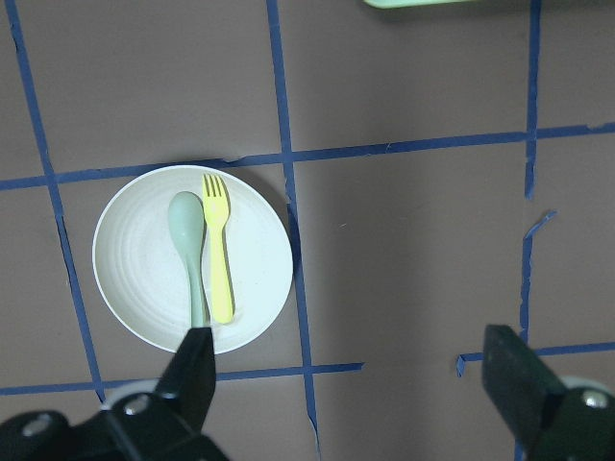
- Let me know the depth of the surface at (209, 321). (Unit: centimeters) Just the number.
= 48.4
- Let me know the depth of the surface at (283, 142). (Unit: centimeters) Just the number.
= 43.9
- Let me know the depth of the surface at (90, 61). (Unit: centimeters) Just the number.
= 42.1
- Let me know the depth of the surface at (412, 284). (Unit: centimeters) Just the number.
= 47.4
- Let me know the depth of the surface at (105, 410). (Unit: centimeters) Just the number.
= 9.9
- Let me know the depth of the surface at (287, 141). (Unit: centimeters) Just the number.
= 43.8
